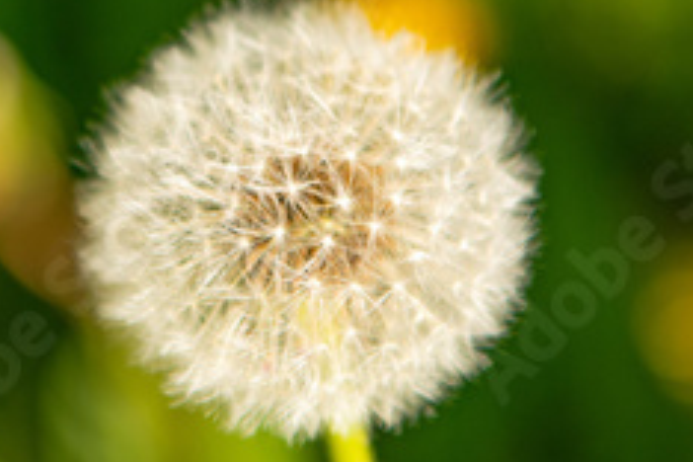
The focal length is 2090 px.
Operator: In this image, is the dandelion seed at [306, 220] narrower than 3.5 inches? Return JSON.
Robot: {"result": true}
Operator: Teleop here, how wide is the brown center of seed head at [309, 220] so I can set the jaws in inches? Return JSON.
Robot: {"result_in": 0.6}
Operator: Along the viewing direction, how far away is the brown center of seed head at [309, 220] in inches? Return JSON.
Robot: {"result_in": 7.4}
